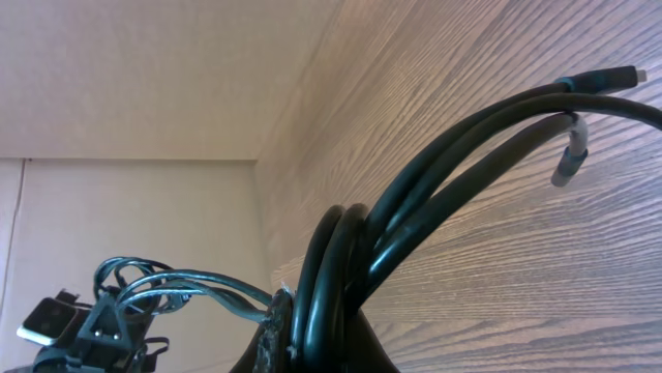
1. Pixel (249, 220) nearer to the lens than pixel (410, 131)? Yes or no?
no
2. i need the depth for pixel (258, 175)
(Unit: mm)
It's roughly 1156 mm from the lens.
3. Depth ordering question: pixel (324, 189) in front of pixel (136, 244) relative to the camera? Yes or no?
yes
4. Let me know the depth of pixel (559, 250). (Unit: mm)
280 mm from the camera.
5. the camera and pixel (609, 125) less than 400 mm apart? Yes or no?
yes
